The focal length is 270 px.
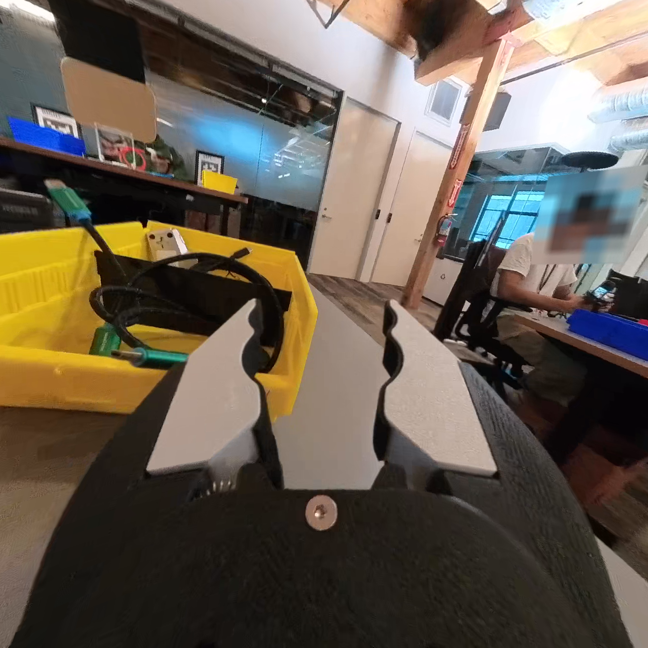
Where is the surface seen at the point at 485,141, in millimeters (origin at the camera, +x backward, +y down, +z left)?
(-4244, -2853, -2516)

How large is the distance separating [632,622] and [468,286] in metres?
1.825

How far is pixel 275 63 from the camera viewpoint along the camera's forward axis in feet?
10.451

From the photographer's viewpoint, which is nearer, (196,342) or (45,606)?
(45,606)

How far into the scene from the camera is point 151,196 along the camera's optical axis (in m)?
1.451

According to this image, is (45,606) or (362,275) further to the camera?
(362,275)

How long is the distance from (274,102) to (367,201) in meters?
1.777

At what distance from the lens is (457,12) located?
3.120 meters

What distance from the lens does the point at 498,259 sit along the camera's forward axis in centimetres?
164.7

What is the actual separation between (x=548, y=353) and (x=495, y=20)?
11.502 feet

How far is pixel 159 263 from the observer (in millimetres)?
268

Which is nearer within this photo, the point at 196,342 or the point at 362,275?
the point at 196,342

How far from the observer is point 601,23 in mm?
2858

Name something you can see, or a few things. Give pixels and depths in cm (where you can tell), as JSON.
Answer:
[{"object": "hdmi cables", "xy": [182, 308]}, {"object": "yellow bin", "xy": [53, 379], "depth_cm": 16.1}, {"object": "seated person", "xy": [525, 291], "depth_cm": 150.5}]

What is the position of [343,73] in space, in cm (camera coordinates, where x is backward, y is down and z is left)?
(-340.6, -314.0, -23.9)

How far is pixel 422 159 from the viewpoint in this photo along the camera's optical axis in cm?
429.4

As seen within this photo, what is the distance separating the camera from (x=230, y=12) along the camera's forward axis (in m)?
2.814

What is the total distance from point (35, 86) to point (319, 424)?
430.1cm
